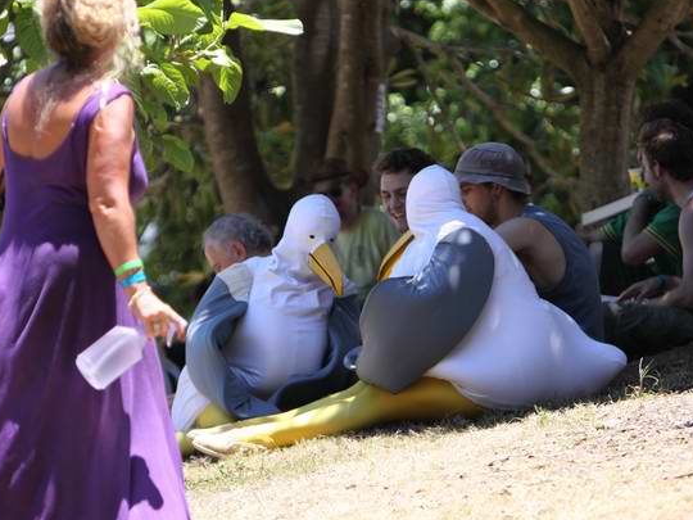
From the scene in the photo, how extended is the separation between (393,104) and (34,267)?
855 inches

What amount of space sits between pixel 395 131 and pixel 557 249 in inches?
568

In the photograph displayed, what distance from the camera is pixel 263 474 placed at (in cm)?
1395

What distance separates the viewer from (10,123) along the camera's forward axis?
9.57 metres

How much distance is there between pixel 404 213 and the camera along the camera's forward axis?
1742 cm

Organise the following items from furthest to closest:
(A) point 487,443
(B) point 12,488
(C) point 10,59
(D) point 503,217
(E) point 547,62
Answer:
(E) point 547,62 > (C) point 10,59 > (D) point 503,217 > (A) point 487,443 > (B) point 12,488

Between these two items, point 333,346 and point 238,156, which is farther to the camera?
point 238,156

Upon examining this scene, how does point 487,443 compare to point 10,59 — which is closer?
point 487,443

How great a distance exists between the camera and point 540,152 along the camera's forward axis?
30.2 meters

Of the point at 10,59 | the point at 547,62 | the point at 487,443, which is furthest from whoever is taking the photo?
the point at 547,62

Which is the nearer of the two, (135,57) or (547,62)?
(135,57)

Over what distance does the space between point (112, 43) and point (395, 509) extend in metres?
2.54

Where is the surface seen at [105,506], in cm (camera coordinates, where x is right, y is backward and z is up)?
(-63, -932, -65)

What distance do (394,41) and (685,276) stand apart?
6510 mm

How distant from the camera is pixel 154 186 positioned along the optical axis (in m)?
27.3

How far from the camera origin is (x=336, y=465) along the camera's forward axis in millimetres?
13670

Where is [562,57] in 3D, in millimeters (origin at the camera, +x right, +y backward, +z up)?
(1294, -21225, 1214)

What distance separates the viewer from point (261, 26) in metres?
13.4

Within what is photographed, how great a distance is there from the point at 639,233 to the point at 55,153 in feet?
26.4

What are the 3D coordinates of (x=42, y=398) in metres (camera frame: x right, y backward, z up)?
(-0.80, -9.37, -0.37)

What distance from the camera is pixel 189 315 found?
1174 inches

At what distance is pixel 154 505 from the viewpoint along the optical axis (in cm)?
945

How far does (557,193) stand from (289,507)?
19334 mm
